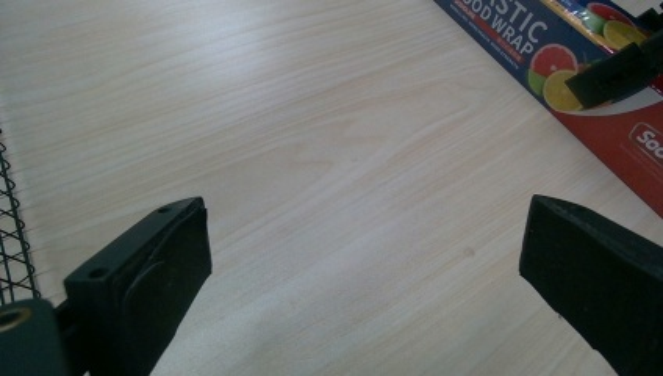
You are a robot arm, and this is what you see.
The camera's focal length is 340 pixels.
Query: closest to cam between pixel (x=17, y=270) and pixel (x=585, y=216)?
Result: pixel (x=585, y=216)
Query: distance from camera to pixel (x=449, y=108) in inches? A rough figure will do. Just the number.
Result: 9
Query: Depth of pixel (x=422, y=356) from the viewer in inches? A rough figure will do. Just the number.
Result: 6
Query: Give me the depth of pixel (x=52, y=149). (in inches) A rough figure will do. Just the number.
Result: 8
